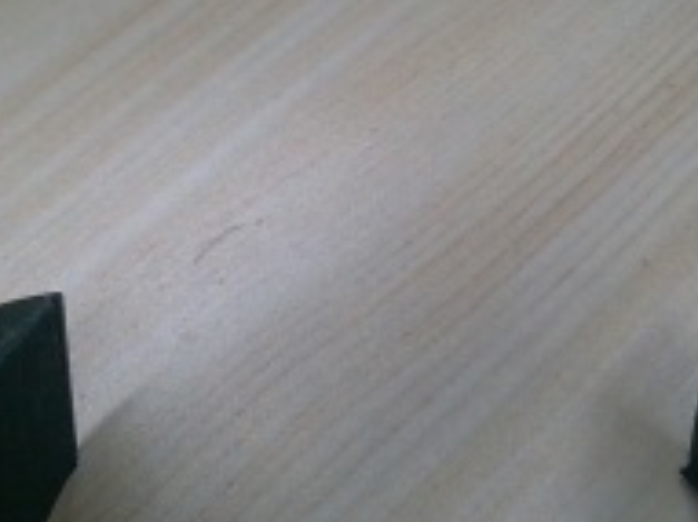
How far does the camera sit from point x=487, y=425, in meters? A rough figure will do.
It's 0.11 m away.
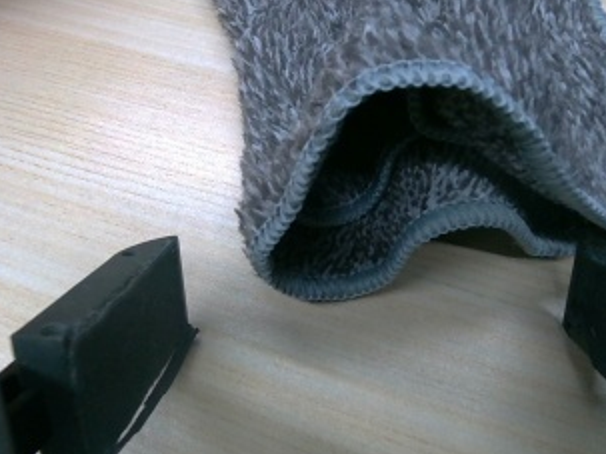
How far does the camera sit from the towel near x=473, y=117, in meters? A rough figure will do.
It's 0.08 m away.
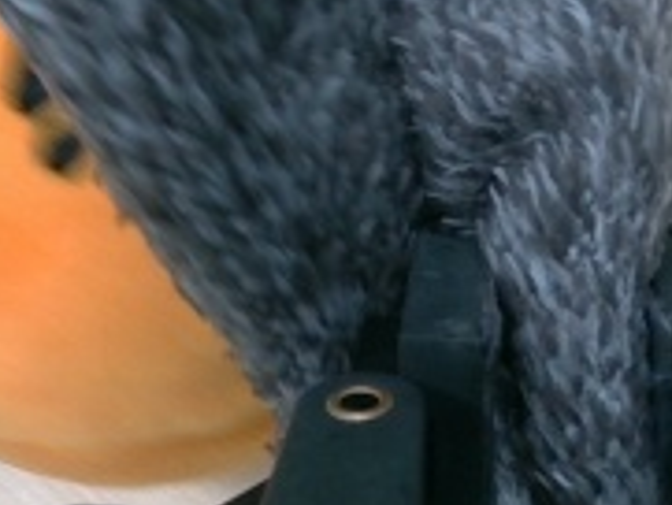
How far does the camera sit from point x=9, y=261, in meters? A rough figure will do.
It's 0.12 m away.
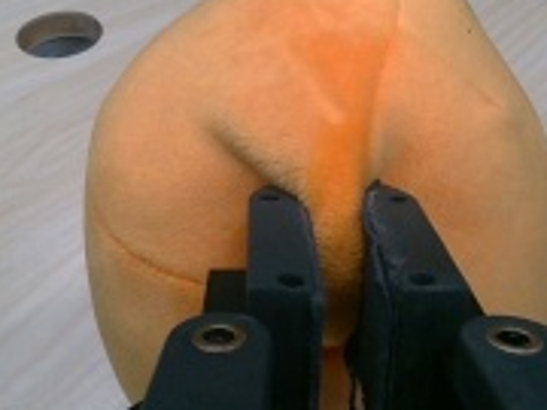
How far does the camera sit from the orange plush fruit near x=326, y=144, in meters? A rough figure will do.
It's 0.10 m away.
